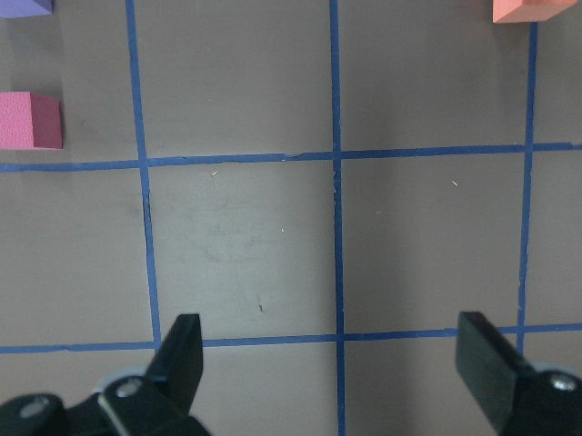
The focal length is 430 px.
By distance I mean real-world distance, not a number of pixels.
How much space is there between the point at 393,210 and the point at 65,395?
503 millimetres

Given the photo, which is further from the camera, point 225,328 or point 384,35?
point 225,328

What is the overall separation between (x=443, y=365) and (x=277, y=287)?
24.9cm

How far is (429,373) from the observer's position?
22.68 inches

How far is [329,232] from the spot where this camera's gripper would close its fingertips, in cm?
38.7

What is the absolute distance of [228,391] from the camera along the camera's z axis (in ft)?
1.887

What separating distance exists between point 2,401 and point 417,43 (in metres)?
0.716

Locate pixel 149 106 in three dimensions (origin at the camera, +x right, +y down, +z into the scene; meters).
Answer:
(-0.181, -0.134, 0.518)

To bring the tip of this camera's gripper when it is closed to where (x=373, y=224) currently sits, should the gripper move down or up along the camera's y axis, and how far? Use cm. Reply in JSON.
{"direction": "up", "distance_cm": 2.8}

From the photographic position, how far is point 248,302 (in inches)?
21.95

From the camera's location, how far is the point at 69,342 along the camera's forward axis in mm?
562

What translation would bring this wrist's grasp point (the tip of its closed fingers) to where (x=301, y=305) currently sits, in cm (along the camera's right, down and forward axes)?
(-0.7, 7.9, 40.0)

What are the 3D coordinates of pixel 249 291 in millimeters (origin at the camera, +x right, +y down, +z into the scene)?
(-64, 98, 555)

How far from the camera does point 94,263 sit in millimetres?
546

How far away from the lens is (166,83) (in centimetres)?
51.4

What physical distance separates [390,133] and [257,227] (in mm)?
204

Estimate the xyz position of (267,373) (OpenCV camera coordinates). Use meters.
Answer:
(-0.041, 0.212, 0.572)

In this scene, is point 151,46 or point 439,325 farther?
point 439,325

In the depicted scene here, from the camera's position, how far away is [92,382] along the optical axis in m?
0.570

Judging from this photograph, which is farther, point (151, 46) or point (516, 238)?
point (516, 238)

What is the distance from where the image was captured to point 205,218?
0.540m

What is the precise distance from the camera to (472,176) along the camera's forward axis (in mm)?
537

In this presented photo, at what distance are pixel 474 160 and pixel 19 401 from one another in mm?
536

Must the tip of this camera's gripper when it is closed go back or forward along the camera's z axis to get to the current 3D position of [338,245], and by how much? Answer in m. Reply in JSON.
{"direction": "forward", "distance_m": 0.389}

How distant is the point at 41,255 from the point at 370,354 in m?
0.448
